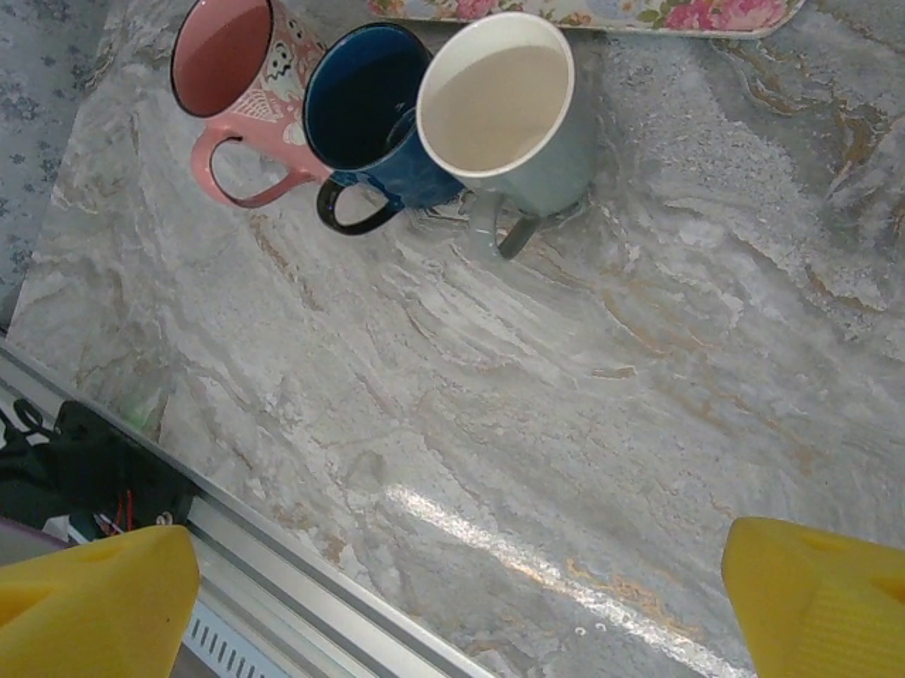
Suppose something hits the pink mug located at (234, 64) on the side next to the white mug located at (502, 106). Does the pink mug located at (234, 64) move right or left in the image?
Answer:
left
For someone standing across from the camera and looking straight back at it, is the aluminium rail located at (325, 593) to the left or right of the white mug located at (502, 106)?
Answer:
right
In OpenGL-style texture coordinates with v = 0 at the bottom of the image, which has the smaller v, the blue mug located at (371, 106) or the aluminium rail located at (325, 593)?
Answer:
the aluminium rail
Which image direction, left or right, takes a centred tool away from the pink mug located at (234, 64)?
Answer:
right
If paint floods the photo upward from the bottom, does the aluminium rail located at (325, 593) stay clear of it longer than the white mug located at (502, 106)?
Answer:
no
Would at least one of these be false in the camera view: 'the aluminium rail located at (325, 593) is left of the gripper', 'the gripper is right of the aluminium rail located at (325, 593)'?
Answer:
no
